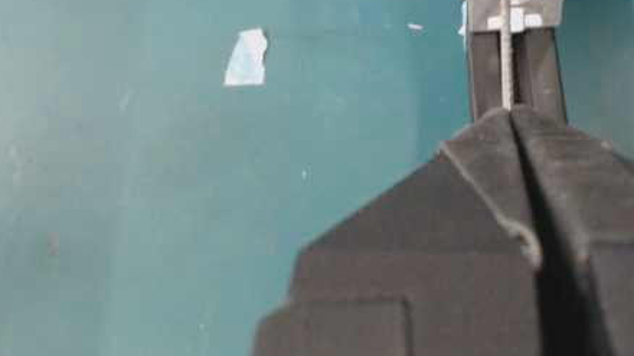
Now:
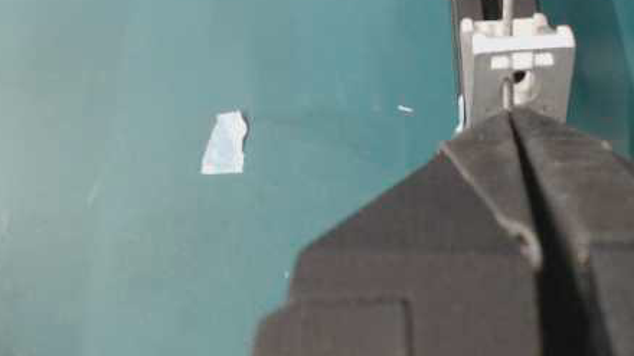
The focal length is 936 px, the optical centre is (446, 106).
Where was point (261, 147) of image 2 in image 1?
[281, 62]
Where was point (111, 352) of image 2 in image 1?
[142, 243]
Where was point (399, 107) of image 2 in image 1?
[410, 25]
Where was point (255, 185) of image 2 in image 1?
[276, 96]
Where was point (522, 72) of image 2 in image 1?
out of view
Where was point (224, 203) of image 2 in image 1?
[245, 112]
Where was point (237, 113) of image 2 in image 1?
[258, 30]
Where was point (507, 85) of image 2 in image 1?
out of view
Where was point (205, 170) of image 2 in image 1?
[228, 81]
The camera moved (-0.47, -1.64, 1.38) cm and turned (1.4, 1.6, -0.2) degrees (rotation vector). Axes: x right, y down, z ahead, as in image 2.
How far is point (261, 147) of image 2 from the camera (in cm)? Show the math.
Match in image 1: (281, 62)
Lens distortion: small
With the camera's turn undone = (281, 62) rotated by (-1.4, -1.6, 0.2) degrees = (254, 84)
Shift in y = 84 - 147 = -63 px
Pixels from centre = 84 - 106 = -22 px
Depth = (focal length · move down - pixels from centre · move ahead) / shift = (936 · (-1.64) - (-22) · 1.38) / (-63) = (-1535.04 - (-30.36)) / (-63) = -1504.68 / (-63) = 23.9 cm
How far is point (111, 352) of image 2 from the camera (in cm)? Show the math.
Match in image 1: (142, 243)
Lens distortion: small
With the camera's turn undone = (142, 243) rotated by (-1.4, -1.6, 0.2) degrees = (111, 267)
Shift in y = 267 - 352 = -85 px
Pixels from centre = 267 - 106 = 161 px
Depth = (focal length · move down - pixels from centre · move ahead) / shift = (936 · (-1.64) - 161 · 1.38) / (-85) = (-1535.04 - 222.18) / (-85) = -1757.22 / (-85) = 20.7 cm
